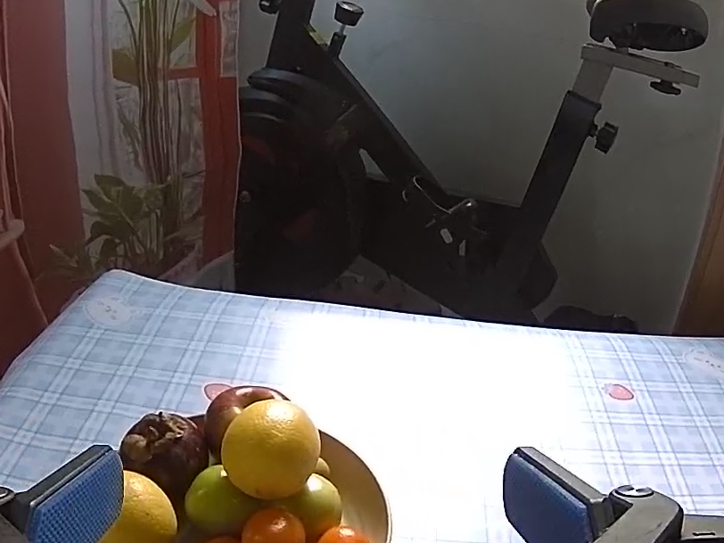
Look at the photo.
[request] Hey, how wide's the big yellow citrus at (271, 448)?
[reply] Approx. 52 millimetres
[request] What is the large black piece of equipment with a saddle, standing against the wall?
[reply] An exercise bike
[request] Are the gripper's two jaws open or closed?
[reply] Open, spread wide apart
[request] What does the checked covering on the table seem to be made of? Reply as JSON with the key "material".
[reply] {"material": "fabric or plastic-coated cloth"}
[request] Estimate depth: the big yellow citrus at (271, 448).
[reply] Approx. 354 millimetres
